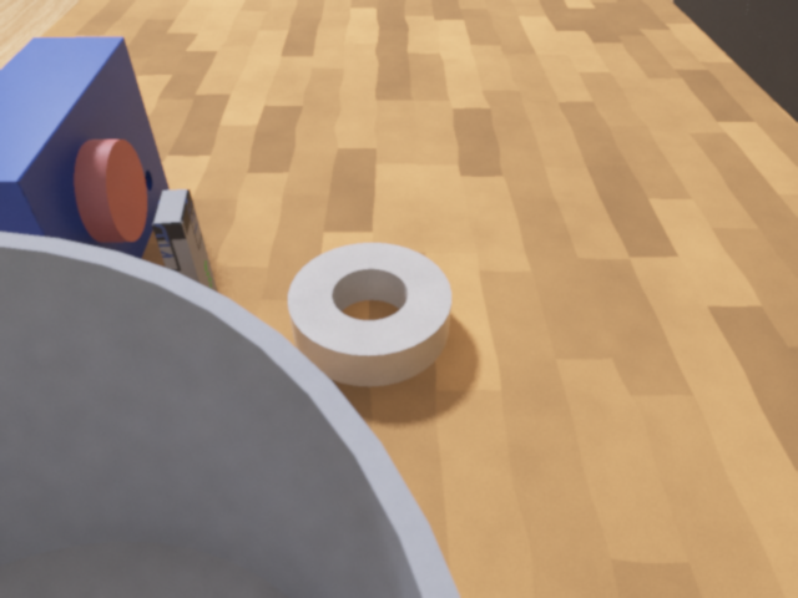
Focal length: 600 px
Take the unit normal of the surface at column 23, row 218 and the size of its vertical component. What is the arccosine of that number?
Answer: Roughly 90 deg
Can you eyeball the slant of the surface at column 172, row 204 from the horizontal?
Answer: Roughly 0 deg
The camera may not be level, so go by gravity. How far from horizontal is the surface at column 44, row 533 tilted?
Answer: Roughly 89 deg
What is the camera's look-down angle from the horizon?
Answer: Roughly 44 deg
